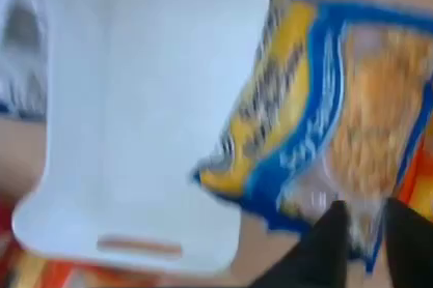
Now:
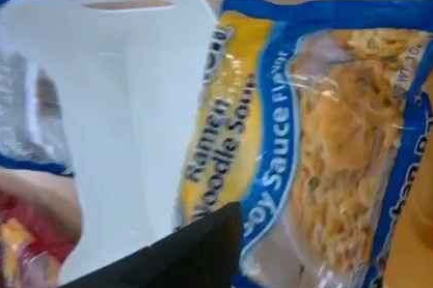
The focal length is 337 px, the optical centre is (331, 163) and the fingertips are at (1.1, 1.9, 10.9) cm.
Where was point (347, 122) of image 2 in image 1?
[387, 90]
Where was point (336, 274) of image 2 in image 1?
[367, 199]
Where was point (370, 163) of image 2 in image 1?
[398, 125]
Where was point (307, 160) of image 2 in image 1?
[348, 115]
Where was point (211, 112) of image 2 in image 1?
[265, 66]
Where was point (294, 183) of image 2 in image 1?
[335, 132]
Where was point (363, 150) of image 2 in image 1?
[394, 115]
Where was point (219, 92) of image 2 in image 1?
[274, 52]
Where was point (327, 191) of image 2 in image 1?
[362, 140]
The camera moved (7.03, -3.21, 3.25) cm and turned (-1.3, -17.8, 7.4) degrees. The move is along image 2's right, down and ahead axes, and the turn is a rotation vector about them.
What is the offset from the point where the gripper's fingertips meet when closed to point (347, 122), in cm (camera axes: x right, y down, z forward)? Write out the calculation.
In image 1: (387, 90)
Lens distortion: small
Corrected for the turn = (387, 90) rotated by (1.3, 17.8, -7.4) degrees = (493, 59)
Shift in x = 493 - 347 = 146 px
Pixels from centre = 493 - 331 = 162 px
Depth = (focal length * move right - pixels from centre * move ahead) / shift = (337 * 7.03 - 162 * 3.25) / 146 = (2369.11 - 526.5) / 146 = 1842.61 / 146 = 12.6 cm
Right of the camera = (x - centre x) * depth / focal length = (347 - 331) * 12.6 / 337 = 0.6 cm
Down from the camera = (y - centre y) * depth / focal length = (122 - 163) * 12.6 / 337 = -1.5 cm
Offset = (right, down, depth) - fingertips = (0.6, -1.5, 12.6) - (1.1, 1.9, 10.9) = (-0.5, -3.4, 1.7) cm
Is that point where the fingertips would close? no
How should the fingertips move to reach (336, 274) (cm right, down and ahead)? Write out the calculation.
In image 1: (367, 199)
Lens distortion: small
Corrected for the turn = (367, 199) rotated by (1.3, 17.8, -7.4) degrees = (484, 182)
Shift in x = 484 - 336 = 148 px
Pixels from centre = 484 - 331 = 153 px
Depth = (focal length * move right - pixels from centre * move ahead) / shift = (337 * 7.03 - 153 * 3.25) / 148 = (2369.11 - 497.25) / 148 = 1871.86 / 148 = 12.6 cm
Right of the camera = (x - centre x) * depth / focal length = (336 - 331) * 12.6 / 337 = 0.2 cm
Down from the camera = (y - centre y) * depth / focal length = (274 - 163) * 12.6 / 337 = 4.2 cm
Offset = (right, down, depth) - fingertips = (0.2, 4.2, 12.6) - (1.1, 1.9, 10.9) = (-0.9, 2.3, 1.7) cm
Is that point where the fingertips would close? no
